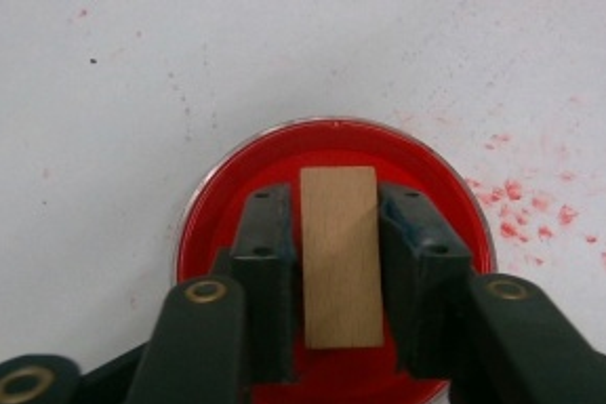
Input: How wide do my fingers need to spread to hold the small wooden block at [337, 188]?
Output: 1.6 centimeters
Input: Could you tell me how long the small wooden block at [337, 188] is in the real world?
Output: 3.8 centimeters
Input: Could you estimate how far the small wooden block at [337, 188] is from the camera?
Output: 9.8 centimeters
